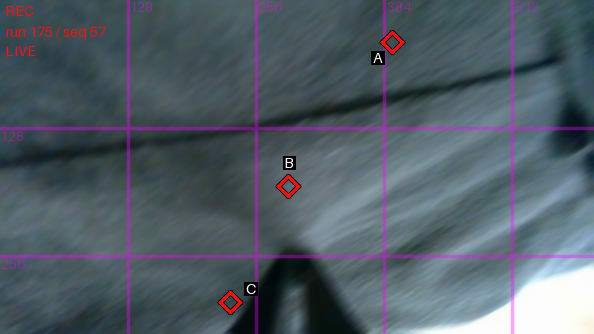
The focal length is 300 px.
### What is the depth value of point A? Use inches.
2.6in

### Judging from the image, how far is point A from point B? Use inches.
1.7in

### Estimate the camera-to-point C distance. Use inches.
4.0in

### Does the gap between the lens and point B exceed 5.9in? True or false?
False

